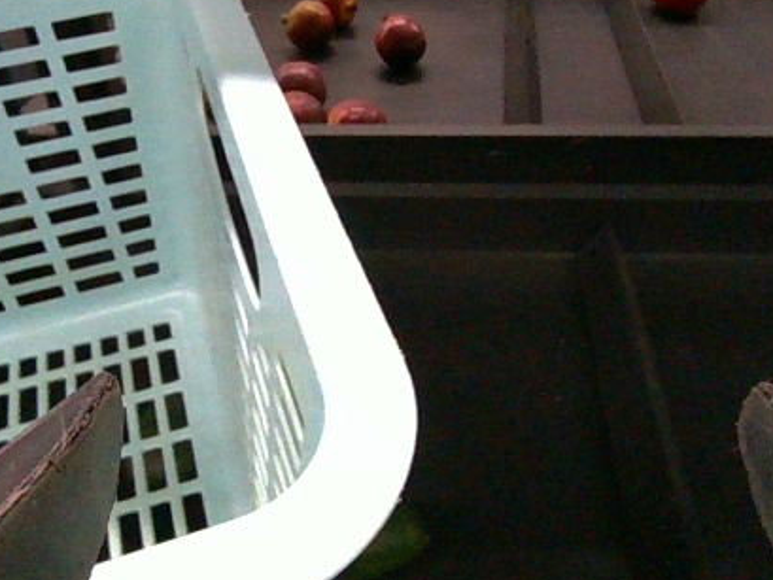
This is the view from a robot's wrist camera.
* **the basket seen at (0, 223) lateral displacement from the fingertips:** Left by 0.197m.
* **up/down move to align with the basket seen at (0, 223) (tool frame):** Down by 0.116m.
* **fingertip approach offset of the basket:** 0.260m.
